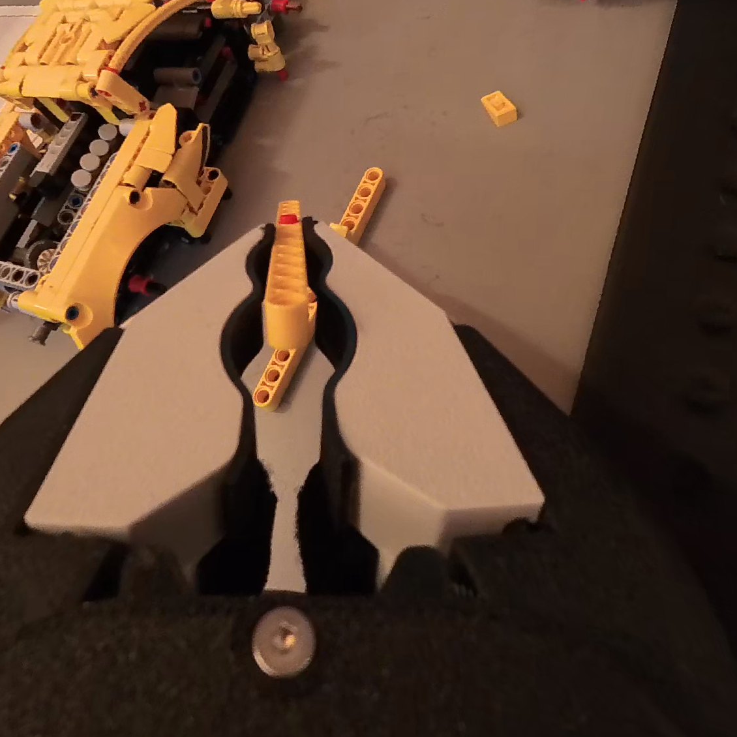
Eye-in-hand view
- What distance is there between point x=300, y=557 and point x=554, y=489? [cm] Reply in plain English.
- The actual distance between point x=300, y=557 and point x=554, y=489 is close to 11.6 centimeters.
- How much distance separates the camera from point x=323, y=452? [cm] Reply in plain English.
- Point x=323, y=452 has a depth from the camera of 8.6 centimeters.
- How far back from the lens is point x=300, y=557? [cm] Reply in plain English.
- In camera coordinates, point x=300, y=557 has a depth of 17.4 centimeters.
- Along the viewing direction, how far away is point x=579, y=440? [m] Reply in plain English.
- From the lens, point x=579, y=440 is about 0.082 meters away.
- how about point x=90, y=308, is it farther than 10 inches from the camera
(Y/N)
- N
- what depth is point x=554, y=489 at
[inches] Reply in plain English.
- The estimated depth of point x=554, y=489 from the camera is 3.0 inches.
